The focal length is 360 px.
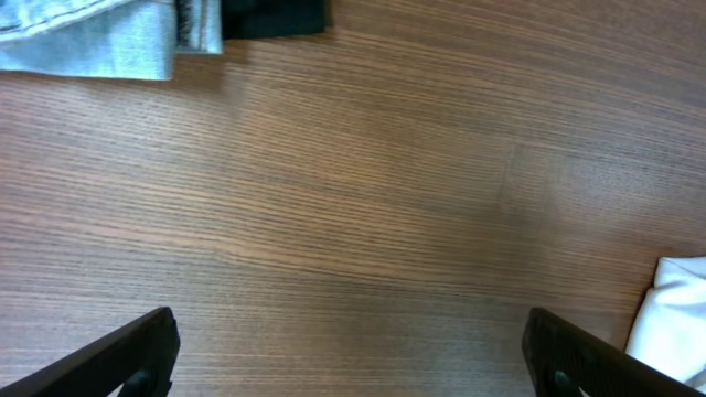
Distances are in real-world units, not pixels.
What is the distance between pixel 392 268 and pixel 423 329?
4.9cm

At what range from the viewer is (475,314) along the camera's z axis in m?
0.239

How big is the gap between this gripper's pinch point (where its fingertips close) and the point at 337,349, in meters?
0.143

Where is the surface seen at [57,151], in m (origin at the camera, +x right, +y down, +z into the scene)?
(-0.148, -0.024, 0.177)

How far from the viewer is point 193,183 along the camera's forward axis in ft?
0.628

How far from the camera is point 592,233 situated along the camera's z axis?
0.245 metres

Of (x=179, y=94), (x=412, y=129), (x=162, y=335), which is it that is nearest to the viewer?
(x=162, y=335)

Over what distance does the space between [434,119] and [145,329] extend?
0.177 m

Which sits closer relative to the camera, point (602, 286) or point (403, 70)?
point (403, 70)

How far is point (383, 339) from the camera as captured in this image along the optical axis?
0.229 meters

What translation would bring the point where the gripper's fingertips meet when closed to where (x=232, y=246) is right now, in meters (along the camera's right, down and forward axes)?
(-0.067, -0.007, 0.106)

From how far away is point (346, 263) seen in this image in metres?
0.215

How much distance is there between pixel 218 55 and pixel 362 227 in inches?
4.77

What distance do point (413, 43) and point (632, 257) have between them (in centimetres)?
21.9

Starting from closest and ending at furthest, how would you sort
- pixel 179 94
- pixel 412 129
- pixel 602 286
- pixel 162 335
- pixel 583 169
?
pixel 162 335
pixel 179 94
pixel 412 129
pixel 583 169
pixel 602 286

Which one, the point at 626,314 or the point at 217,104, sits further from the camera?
the point at 626,314

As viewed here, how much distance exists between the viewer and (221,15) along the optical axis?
164 mm

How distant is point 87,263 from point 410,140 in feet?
0.619

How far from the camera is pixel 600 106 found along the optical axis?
9.01 inches

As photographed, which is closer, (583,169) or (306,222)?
(306,222)

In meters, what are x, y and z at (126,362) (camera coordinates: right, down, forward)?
(-0.048, 0.034, 0.075)

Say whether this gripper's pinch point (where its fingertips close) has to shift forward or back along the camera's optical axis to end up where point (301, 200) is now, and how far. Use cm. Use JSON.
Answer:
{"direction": "forward", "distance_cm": 10.9}

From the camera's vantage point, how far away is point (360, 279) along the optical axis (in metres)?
0.219

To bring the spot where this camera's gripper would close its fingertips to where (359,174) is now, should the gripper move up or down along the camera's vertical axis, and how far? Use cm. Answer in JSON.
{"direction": "up", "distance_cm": 4.8}

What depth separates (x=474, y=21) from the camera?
20.4cm

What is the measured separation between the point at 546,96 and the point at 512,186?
0.195ft

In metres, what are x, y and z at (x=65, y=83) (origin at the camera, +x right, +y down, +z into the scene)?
(-0.140, -0.057, 0.172)
